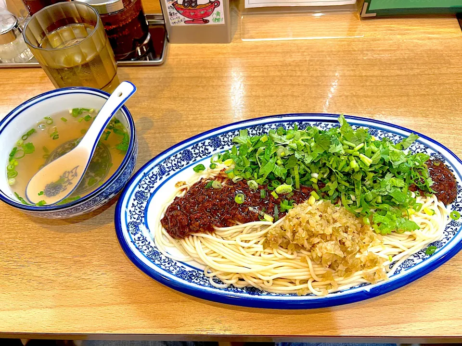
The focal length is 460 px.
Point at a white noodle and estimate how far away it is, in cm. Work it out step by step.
Location: (279, 263)
Endpoints: (164, 253), (441, 236)
Size in the image = sqrt((441 - 164)**2 + (253 - 236)**2) = 278 px
Actual size ~ 22.5 cm
Depth = focal length * actual size / size in the image = 460 * 22.5 / 278 = 37.2 cm
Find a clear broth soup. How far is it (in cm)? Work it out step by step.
Location: (61, 143)
Endpoints: (7, 165), (129, 137)
Size in the image = sqrt((129 - 7)**2 + (165 - 137)**2) = 125 px
Actual size ~ 11.1 cm
Depth = focal length * actual size / size in the image = 460 * 11.1 / 125 = 40.8 cm
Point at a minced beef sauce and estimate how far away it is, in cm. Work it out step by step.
Location: (227, 210)
Endpoints: (162, 217), (454, 179)
Size in the image = sqrt((454 - 162)**2 + (217 - 179)**2) = 294 px
Actual size ~ 24.4 cm
Depth = focal length * actual size / size in the image = 460 * 24.4 / 294 = 38.2 cm
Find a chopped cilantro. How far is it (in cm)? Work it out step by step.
Location: (335, 169)
Endpoints: (220, 154), (431, 190)
Size in the image = sqrt((431 - 220)**2 + (190 - 154)**2) = 214 px
Actual size ~ 17.5 cm
Depth = focal length * actual size / size in the image = 460 * 17.5 / 214 = 37.6 cm
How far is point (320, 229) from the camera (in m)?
0.354
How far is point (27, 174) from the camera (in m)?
0.397
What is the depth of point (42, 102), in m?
0.414
